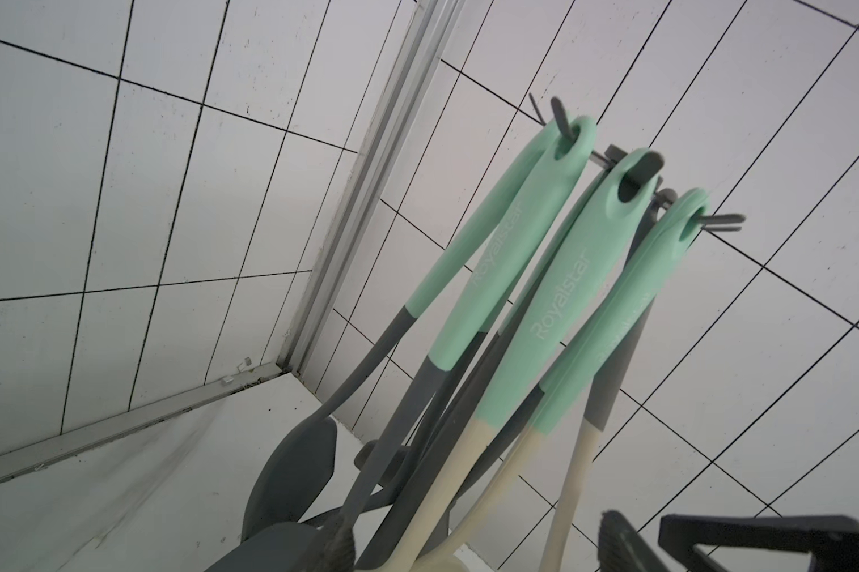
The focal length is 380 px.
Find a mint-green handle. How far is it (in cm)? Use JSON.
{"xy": [601, 233], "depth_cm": 12.3}
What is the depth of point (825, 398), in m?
0.341
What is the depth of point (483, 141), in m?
0.418
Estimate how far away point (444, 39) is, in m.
0.416
